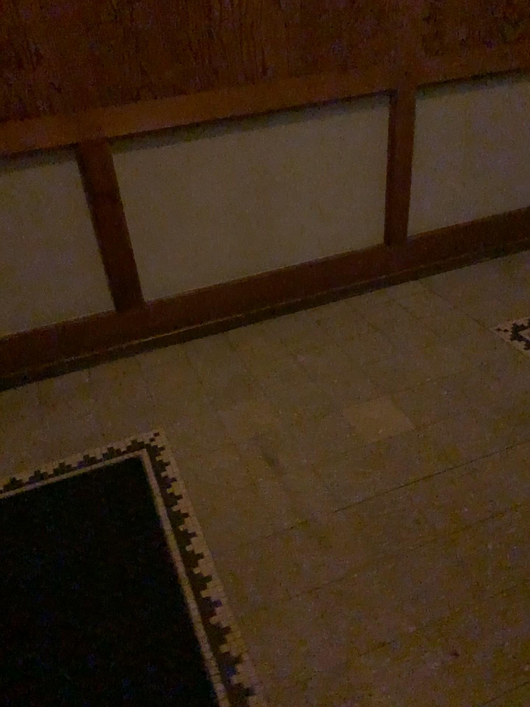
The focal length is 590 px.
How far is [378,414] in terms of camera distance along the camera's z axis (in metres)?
2.07

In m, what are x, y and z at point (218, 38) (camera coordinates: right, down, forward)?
(-0.16, -1.07, 2.04)

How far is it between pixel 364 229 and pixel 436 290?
0.45 metres

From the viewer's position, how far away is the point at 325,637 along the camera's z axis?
1.41 meters

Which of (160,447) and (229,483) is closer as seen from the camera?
(229,483)

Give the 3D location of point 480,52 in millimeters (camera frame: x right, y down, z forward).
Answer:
(896, -1214, 2432)

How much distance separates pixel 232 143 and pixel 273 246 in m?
0.48

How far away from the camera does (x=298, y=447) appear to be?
1.96 m

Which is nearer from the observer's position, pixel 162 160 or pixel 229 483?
pixel 229 483

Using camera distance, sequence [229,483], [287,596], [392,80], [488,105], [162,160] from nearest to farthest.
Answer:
[287,596], [229,483], [162,160], [392,80], [488,105]

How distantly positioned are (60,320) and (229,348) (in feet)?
2.26

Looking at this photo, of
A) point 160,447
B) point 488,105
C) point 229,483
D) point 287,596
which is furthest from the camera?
point 488,105

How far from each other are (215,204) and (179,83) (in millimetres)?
479

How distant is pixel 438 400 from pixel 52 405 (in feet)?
4.74

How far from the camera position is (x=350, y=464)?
1879 millimetres

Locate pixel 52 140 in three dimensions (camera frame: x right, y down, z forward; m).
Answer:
(-0.72, -0.70, 2.02)

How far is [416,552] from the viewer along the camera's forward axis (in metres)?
1.58

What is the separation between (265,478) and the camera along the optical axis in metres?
1.86

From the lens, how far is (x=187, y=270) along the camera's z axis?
2.47m

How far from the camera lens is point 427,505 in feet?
5.62

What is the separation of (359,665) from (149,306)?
1.60 meters

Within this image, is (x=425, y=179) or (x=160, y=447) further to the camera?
(x=425, y=179)

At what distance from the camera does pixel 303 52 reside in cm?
216
